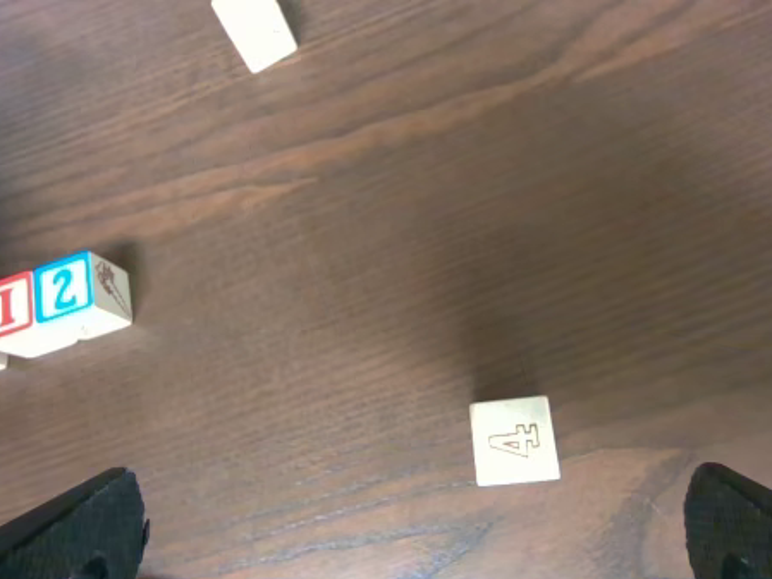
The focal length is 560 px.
I want to touch the pale block located at [263, 28]. How should I move, in my own frame? Measure in cm. Reply in plain English.
The fingertips need to go 7.7 centimetres to the left, 8.4 centimetres up and 25.7 centimetres forward.

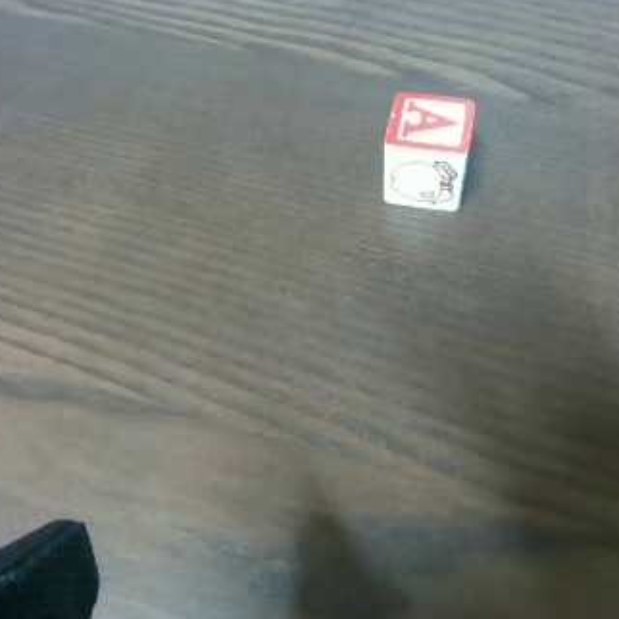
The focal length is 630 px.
I want to touch the block located at [429, 139]. How should I move, in my own frame? Measure in cm. Reply in plain English.
The fingertips need to go 2.0 centimetres to the right, 3.7 centimetres up and 16.2 centimetres forward.

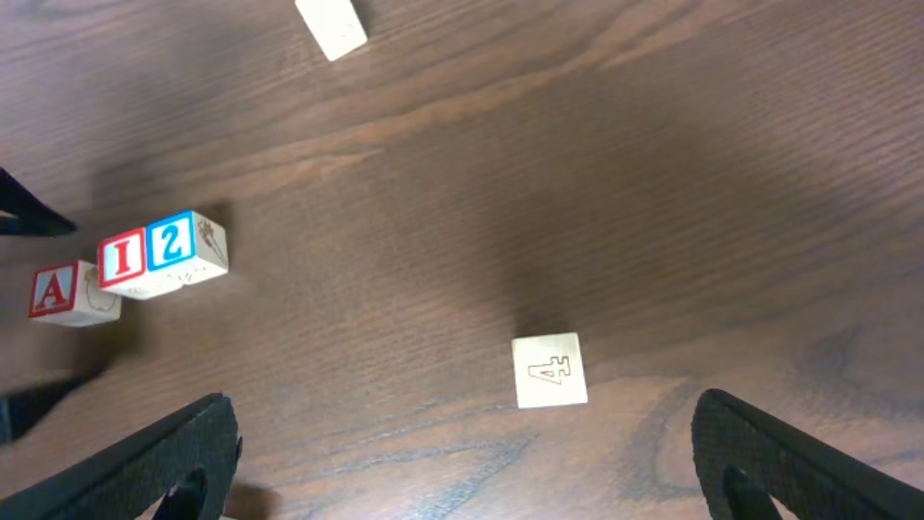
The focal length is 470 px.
I want to touch the pale block located at [348, 36]. How should I move, in my own frame? Measure in cm. Reply in plain English.
The fingertips need to go 7.3 centimetres to the left, 7.6 centimetres up and 26.4 centimetres forward.

